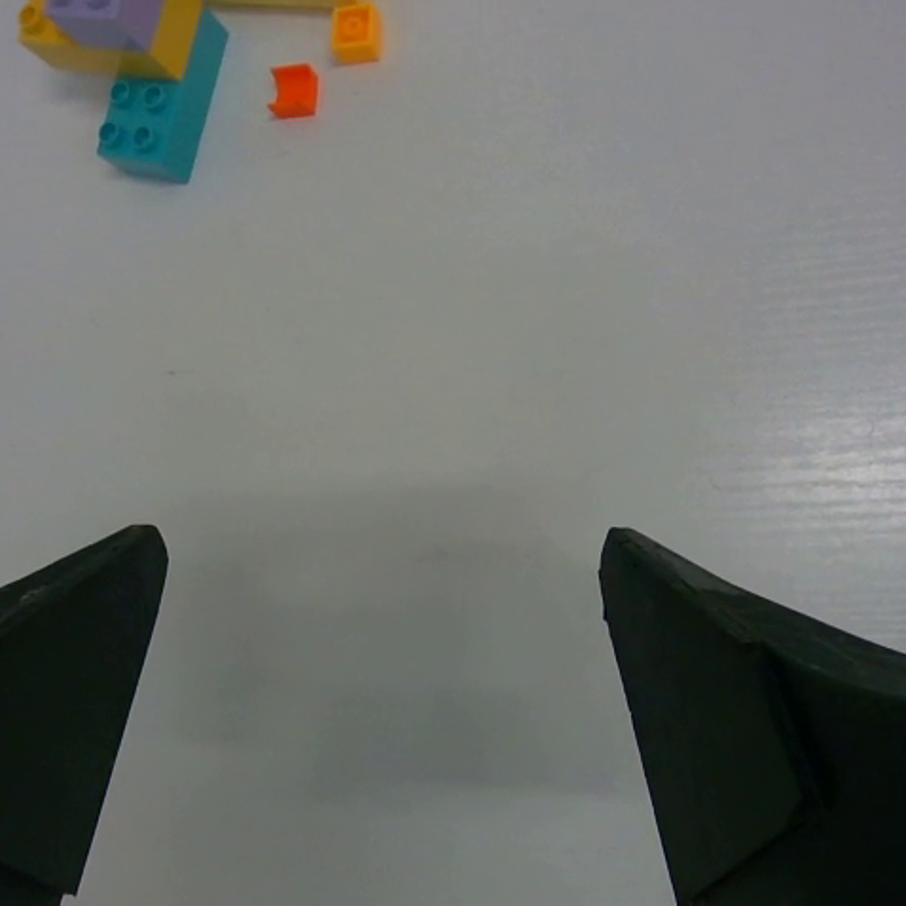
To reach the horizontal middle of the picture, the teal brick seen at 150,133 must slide right.
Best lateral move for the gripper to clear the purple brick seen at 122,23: right.
